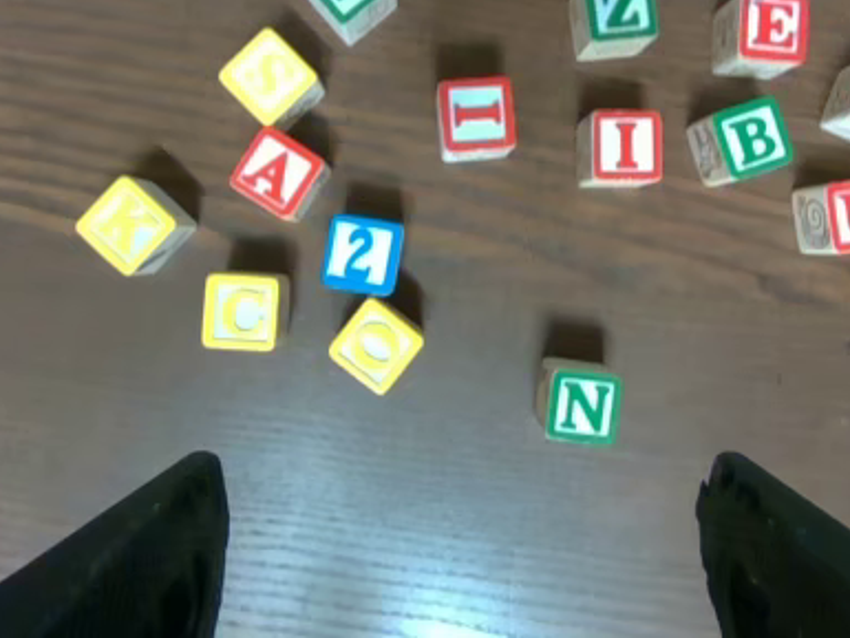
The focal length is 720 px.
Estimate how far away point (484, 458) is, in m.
0.329
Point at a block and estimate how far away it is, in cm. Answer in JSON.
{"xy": [135, 226], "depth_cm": 29.1}
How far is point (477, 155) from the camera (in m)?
0.314
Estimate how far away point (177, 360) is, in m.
0.321
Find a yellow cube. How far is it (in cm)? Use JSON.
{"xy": [376, 347], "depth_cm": 29.8}
